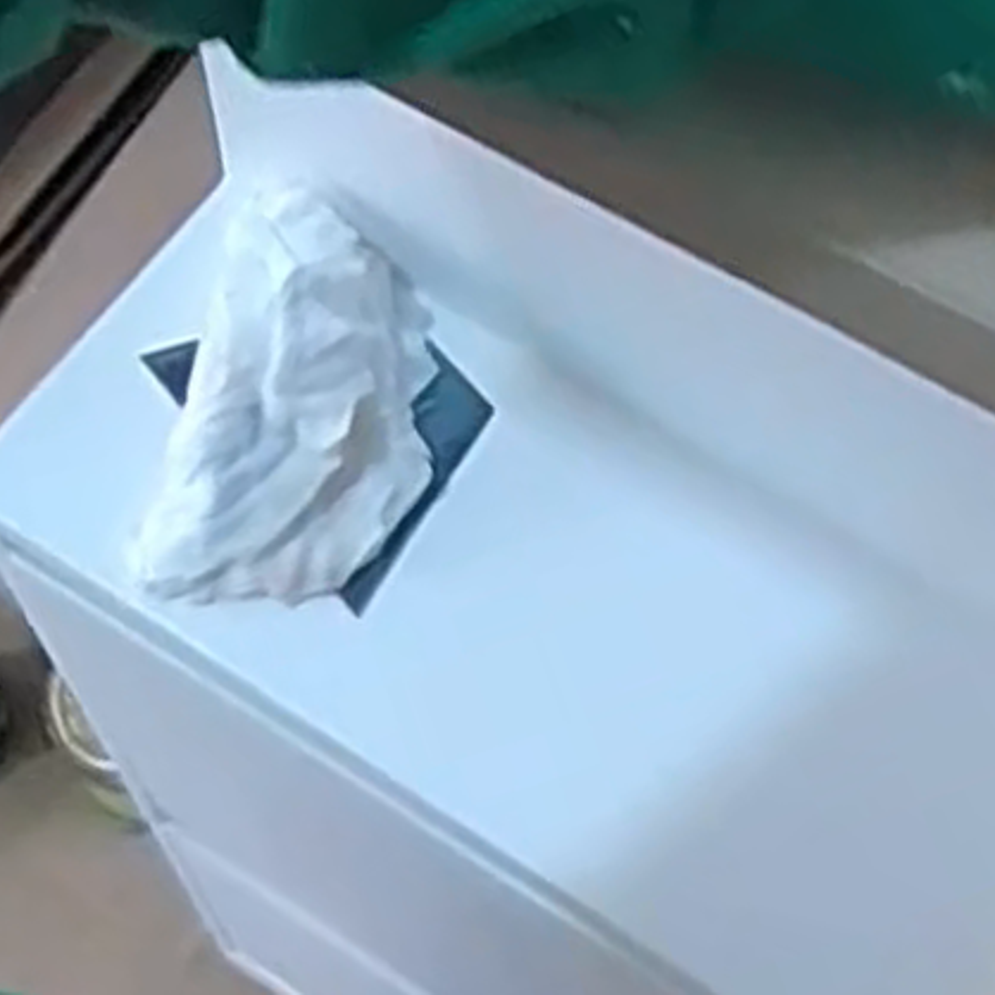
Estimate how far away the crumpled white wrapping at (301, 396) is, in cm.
69.1
